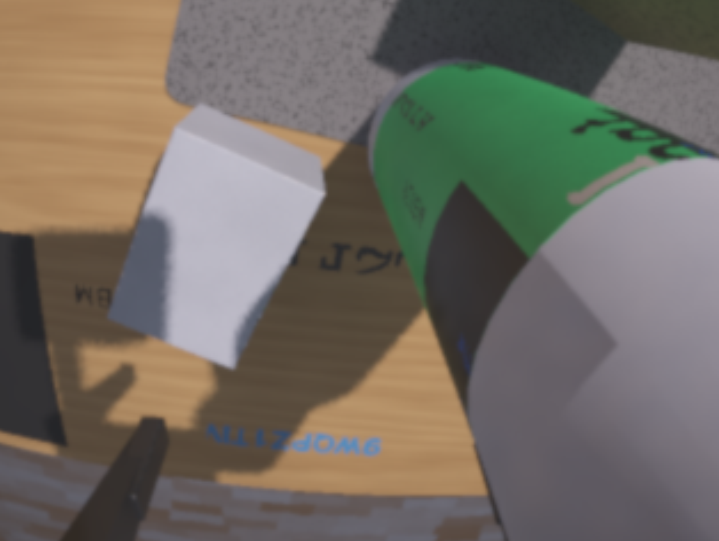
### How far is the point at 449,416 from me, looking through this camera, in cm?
26.0 centimetres.

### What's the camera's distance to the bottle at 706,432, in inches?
1.5 inches.

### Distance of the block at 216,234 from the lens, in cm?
15.5 centimetres.

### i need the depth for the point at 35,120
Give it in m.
0.170 metres.

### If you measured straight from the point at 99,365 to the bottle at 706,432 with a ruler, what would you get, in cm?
24.5 centimetres.

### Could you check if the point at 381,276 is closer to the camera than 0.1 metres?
No.

